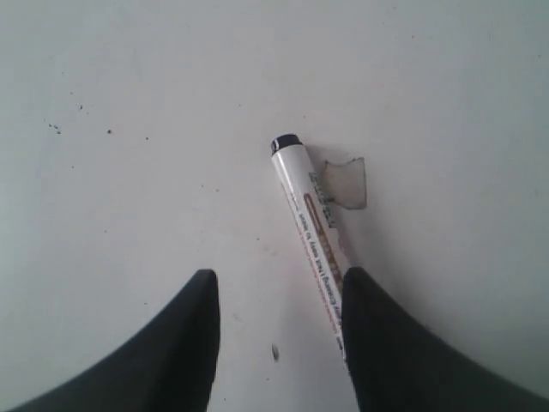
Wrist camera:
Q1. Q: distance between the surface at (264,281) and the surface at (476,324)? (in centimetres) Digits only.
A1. 7

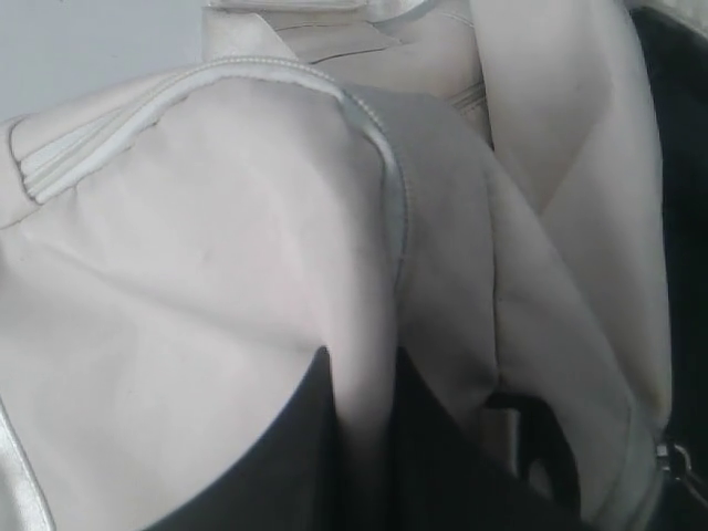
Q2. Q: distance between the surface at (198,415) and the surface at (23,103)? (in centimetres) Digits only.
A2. 25

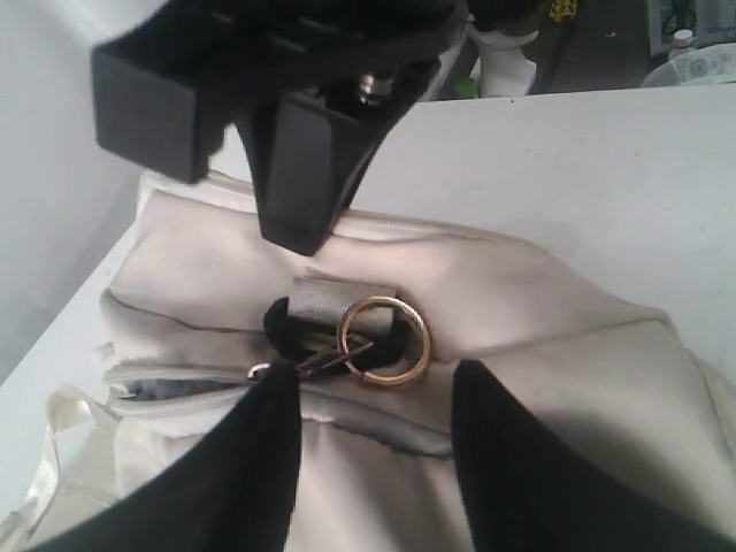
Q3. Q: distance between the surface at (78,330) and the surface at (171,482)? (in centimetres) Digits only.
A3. 50

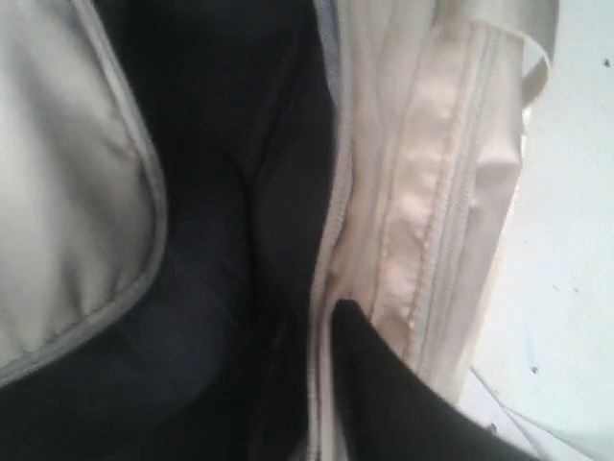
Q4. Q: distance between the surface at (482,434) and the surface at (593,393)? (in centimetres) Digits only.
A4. 22

